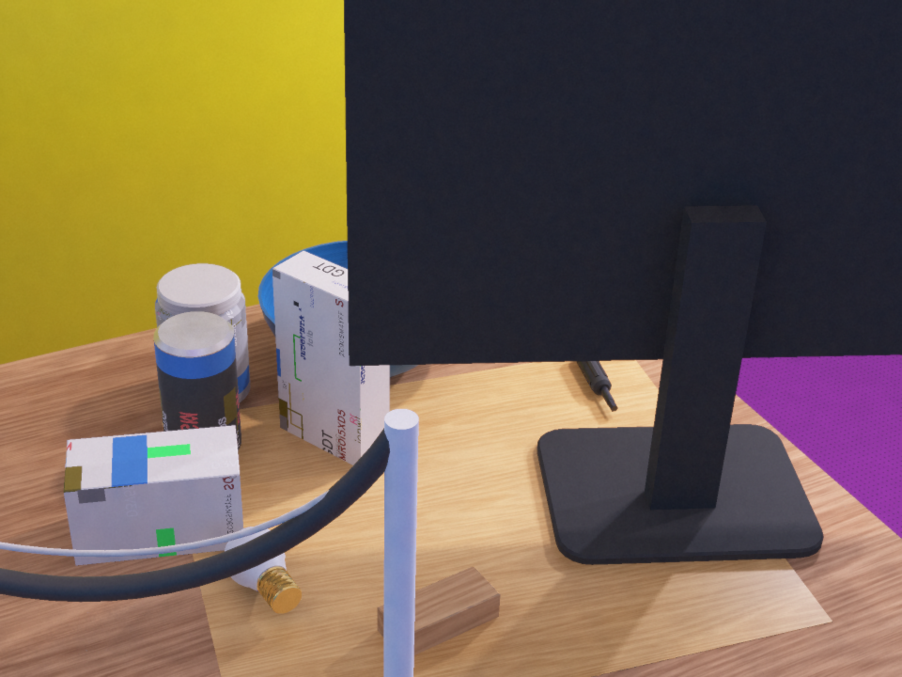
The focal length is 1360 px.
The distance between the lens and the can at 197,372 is 111.4 centimeters.
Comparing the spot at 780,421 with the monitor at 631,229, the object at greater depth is the spot at 780,421.
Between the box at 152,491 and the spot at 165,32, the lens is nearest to the box at 152,491.
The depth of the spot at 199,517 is 106.2 centimeters.
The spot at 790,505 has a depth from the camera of 113.8 centimeters.
